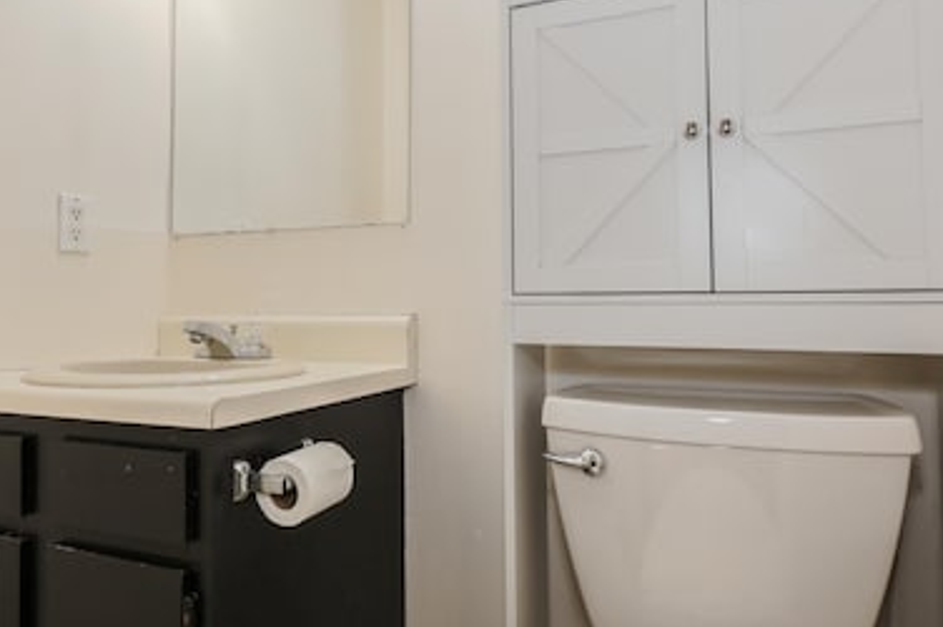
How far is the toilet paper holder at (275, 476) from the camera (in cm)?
96.7
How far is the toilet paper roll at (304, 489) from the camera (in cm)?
96.7
